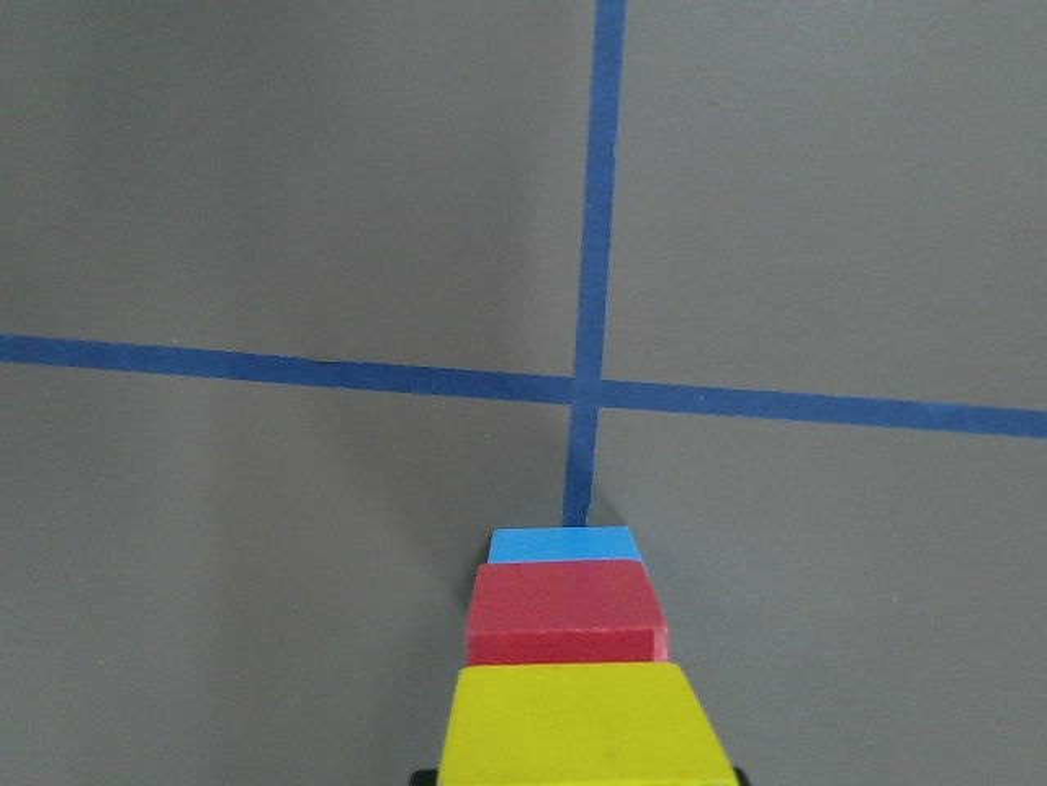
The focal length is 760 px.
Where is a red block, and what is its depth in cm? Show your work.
Pixel: (586, 609)
Edges: (470, 614), (662, 609)
Size in pixels = √((662 - 470)² + (614 - 609)²) = 192 px
Real size ≈ 4.9 cm
Depth = focal length × real size / size in pixels = 760 × 4.9 / 192 = 19.4 cm
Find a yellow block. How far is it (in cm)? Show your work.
Pixel: (550, 724)
Edges: (449, 724), (709, 724)
Size in pixels = 709 - 449 = 260 px
Real size ≈ 5.2 cm
Depth = focal length × real size / size in pixels = 760 × 5.2 / 260 = 15.2 cm
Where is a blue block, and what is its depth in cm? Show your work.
Pixel: (535, 544)
Edges: (491, 545), (635, 543)
Size in pixels = √((635 - 491)² + (545 - 543)²) = 144 px
Real size ≈ 5.0 cm
Depth = focal length × real size / size in pixels = 760 × 5.0 / 144 = 26.4 cm
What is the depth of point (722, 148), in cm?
26.2
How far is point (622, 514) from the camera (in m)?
0.279
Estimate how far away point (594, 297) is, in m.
0.269
